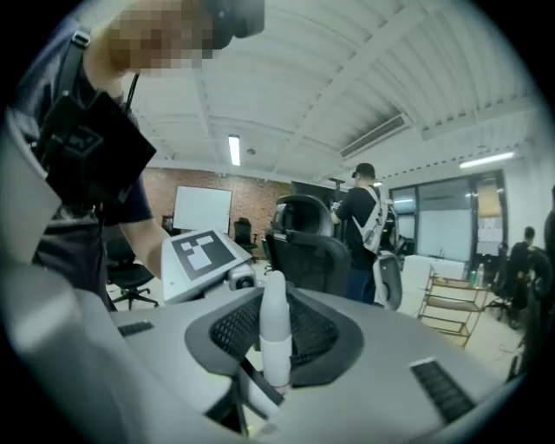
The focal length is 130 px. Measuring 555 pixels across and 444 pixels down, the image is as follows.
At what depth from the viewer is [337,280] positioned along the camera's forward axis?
0.37 meters

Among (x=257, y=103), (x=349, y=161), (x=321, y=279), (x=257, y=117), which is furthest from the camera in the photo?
(x=349, y=161)

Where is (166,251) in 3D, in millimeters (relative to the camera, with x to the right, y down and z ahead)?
(-105, 31, 103)

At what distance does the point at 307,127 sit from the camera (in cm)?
186.7

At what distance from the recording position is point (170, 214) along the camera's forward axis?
323.4cm

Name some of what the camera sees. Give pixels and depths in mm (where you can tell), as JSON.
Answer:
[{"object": "slim white handle", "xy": [276, 334]}, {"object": "standing person", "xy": [359, 217], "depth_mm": 956}]

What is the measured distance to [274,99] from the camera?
1.54m

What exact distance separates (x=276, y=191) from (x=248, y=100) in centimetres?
277.2

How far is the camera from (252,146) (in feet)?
9.49

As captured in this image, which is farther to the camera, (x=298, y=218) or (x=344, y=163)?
(x=344, y=163)

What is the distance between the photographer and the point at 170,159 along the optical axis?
307.0 cm

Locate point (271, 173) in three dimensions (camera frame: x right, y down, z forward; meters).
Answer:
(-0.134, -1.513, 4.073)

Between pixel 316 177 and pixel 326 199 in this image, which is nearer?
pixel 326 199

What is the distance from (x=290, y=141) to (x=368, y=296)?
286.7 cm

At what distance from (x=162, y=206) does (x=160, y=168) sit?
49.35 inches

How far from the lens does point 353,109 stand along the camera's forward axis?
1.48 metres

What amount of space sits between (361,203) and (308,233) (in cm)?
78.5

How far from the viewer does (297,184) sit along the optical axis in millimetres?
1754
